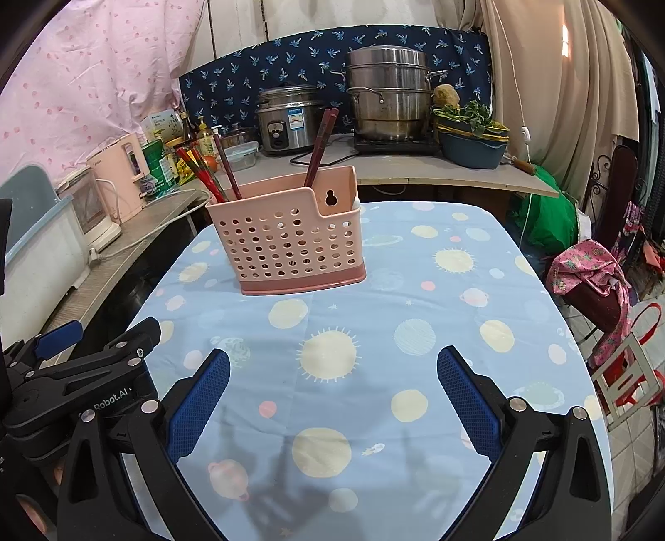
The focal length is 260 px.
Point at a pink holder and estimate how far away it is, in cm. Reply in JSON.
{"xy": [286, 241], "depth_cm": 30.6}
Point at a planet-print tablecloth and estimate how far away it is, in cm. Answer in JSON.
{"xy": [374, 333], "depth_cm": 28.4}
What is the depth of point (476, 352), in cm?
24.3
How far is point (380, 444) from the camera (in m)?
0.19
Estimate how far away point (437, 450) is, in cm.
17.6
